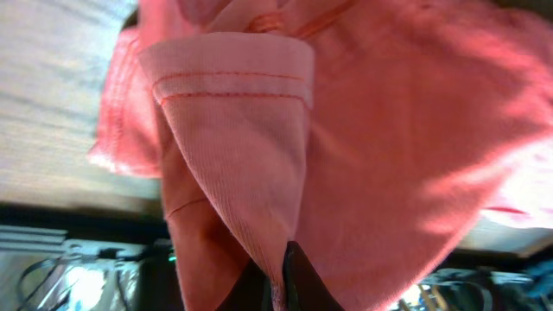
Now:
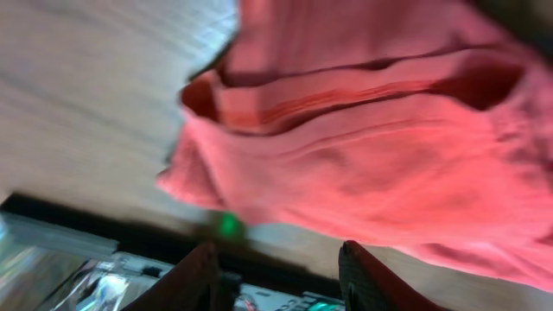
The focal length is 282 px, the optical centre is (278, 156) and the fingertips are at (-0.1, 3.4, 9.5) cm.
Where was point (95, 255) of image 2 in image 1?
[46, 247]
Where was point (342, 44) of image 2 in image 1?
out of view
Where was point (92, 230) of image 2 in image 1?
[32, 223]
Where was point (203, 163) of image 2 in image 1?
[133, 131]
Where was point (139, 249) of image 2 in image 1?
[92, 234]
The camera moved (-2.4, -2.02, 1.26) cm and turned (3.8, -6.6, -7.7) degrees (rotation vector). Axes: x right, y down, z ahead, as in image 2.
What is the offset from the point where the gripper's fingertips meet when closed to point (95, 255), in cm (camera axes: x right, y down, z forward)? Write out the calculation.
Match in image 1: (46, 247)
Lens distortion: small
With the camera's turn undone = (46, 247) rotated by (-3.8, 6.6, 7.7) degrees = (82, 231)
Disparity in y = 231 - 255 = -24 px
Pixels from centre = 231 - 156 = 75 px
Depth = (focal length × move down - pixels from centre × move ahead) / disparity = (282 × (-2.02) - 75 × 1.26) / (-24) = (-569.64 - 94.5) / (-24) = -664.14 / (-24) = 27.7 cm
Right of the camera ≈ -18.3 cm
Down from the camera ≈ 9.9 cm
From the fingertips = (right, down, depth) - fingertips = (-18.3, 9.9, 27.7) - (-0.1, 3.4, 9.5) = (-18.2, 6.5, 18.2) cm
Between the fingers? no
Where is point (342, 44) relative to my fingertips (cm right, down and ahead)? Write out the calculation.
Match in image 1: out of view, so can't triangulate
Depth by eye ≈ 13.5 cm
Right of the camera = (x - centre x) × depth / focal length = (342 - 278) × 13.5 / 282 = 3.1 cm
Down from the camera = (y - centre y) × depth / focal length = (44 - 156) × 13.5 / 282 = -5.4 cm
From the fingertips = (right, down, depth) - fingertips = (3.1, -5.4, 13.5) - (-0.1, 3.4, 9.5) = (3.2, -8.8, 4.0) cm
Between the fingers? no
